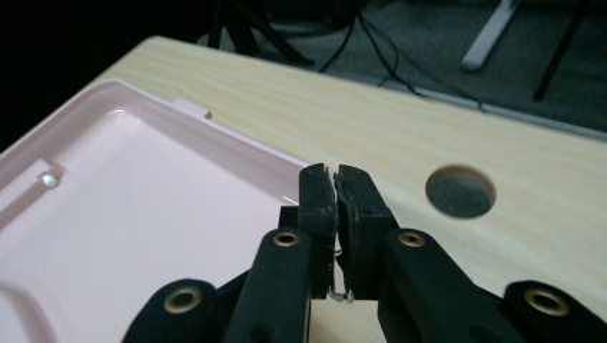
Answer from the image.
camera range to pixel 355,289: 8 centimetres
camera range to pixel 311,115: 33 centimetres
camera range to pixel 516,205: 23 centimetres
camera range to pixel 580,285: 19 centimetres
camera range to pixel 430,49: 129 centimetres
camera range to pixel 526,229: 21 centimetres
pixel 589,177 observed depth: 22 centimetres
